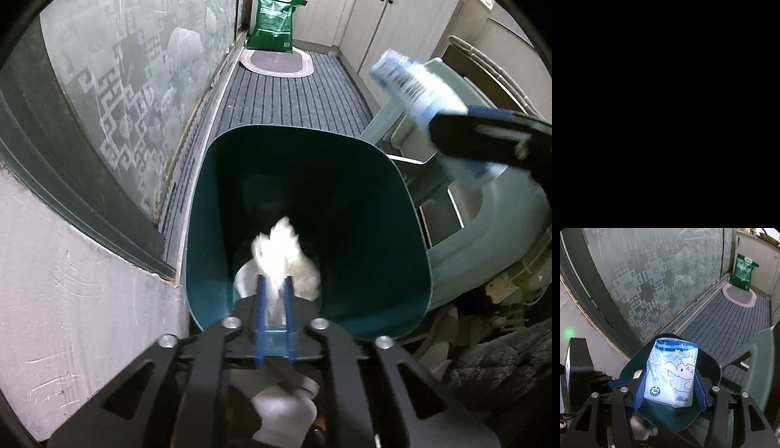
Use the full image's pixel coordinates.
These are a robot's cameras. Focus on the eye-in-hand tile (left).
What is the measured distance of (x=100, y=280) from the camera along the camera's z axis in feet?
0.380

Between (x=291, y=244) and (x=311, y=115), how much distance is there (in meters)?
0.664

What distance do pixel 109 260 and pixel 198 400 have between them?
14.6cm

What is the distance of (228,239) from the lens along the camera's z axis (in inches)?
13.71

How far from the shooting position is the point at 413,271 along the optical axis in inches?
7.34

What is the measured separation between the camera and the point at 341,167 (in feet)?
0.876

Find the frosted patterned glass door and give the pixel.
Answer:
(121, 103)

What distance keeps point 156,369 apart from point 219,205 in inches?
9.26

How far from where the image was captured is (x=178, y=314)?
0.991 feet

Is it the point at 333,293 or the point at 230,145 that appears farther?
the point at 333,293

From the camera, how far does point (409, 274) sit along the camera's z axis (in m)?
0.191

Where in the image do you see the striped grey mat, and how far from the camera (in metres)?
(294, 96), 0.713 metres

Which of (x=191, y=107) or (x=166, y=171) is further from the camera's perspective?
(x=191, y=107)

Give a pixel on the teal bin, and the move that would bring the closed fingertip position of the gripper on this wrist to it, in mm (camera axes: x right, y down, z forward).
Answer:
[380,241], offset (139, -18, 121)

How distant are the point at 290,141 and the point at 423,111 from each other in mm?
189

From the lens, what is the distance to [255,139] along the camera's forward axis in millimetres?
226

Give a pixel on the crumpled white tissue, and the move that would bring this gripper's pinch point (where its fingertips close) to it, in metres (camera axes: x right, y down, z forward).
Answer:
[276, 255], offset (0.003, -0.014, 0.032)

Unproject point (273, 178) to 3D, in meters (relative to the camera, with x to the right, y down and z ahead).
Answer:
(0.000, -0.069, 0.289)

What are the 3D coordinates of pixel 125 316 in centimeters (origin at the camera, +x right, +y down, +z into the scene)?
(-13.5, 8.1, 14.7)

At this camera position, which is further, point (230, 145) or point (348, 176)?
point (348, 176)

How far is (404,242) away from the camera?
205mm

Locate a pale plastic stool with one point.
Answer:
(483, 220)
